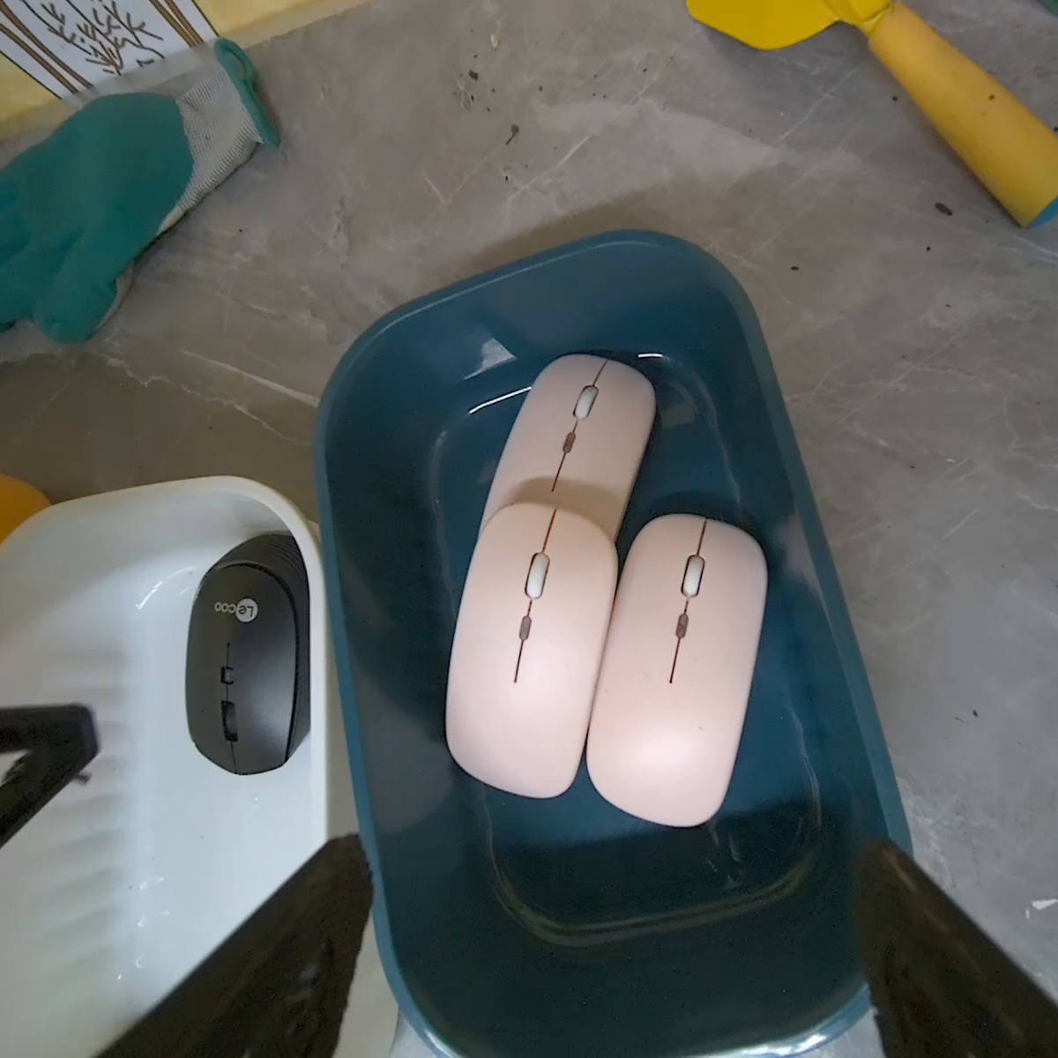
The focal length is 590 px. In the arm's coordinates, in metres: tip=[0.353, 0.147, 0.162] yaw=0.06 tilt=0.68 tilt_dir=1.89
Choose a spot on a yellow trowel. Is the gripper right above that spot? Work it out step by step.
Yellow trowel: pixel (960, 100)
Spot straight below the gripper: (664, 749)
Error right in the picture: about 0.120 m
Error up in the picture: about 0.235 m
Picture right, in the arm's axes = (cos(yaw), sin(yaw)) = (cos(0.06), sin(0.06)) = (0.998, 0.060)
Picture up, in the arm's axes = (-sin(yaw), cos(yaw)) = (-0.060, 0.998)
Move = error right * picture right + error up * picture up = 0.120 * (0.998, 0.060) + 0.235 * (-0.060, 0.998) = (0.106, 0.242) m
Goal = tip + move = (0.353, 0.147) + (0.106, 0.242) = (0.459, 0.389) m
Distance to move = sqrt(0.106^2 + 0.242^2) = 0.264 m
Lined up (within 0.02 m)? 0.264 >= 0.02, so no
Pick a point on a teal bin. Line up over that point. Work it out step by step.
Teal bin: pixel (741, 303)
Spot straight below the gripper: (664, 749)
Error right in the picture: about 0.030 m
Error up in the picture: about 0.137 m
Picture right, in the arm's axes = (cos(yaw), sin(yaw)) = (cos(0.06), sin(0.06)) = (0.998, 0.060)
Picture up, in the arm's axes = (-sin(yaw), cos(yaw)) = (-0.060, 0.998)
Move = error right * picture right + error up * picture up = 0.030 * (0.998, 0.060) + 0.137 * (-0.060, 0.998) = (0.022, 0.139) m
Goal = tip + move = (0.353, 0.147) + (0.022, 0.139) = (0.375, 0.286) m
Distance to move = sqrt(0.022^2 + 0.139^2) = 0.141 m
Lined up before moving (within 0.02 m)? 0.141 >= 0.02, so no
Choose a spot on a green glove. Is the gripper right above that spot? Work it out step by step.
Green glove: pixel (72, 212)
Spot straight below the gripper: (664, 749)
Error right in the picture: about -0.314 m
Error up in the picture: about 0.245 m
Picture right, in the arm's axes = (cos(yaw), sin(yaw)) = (cos(0.06), sin(0.06)) = (0.998, 0.060)
Picture up, in the arm's axes = (-sin(yaw), cos(yaw)) = (-0.060, 0.998)
Move = error right * picture right + error up * picture up = -0.314 * (0.998, 0.060) + 0.245 * (-0.060, 0.998) = (-0.328, 0.226) m
Goal = tip + move = (0.353, 0.147) + (-0.328, 0.226) = (0.025, 0.373) m
Distance to move = sqrt((-0.328)^2 + 0.226^2) = 0.398 m
Lined up (within 0.02 m)? 0.398 >= 0.02, so no
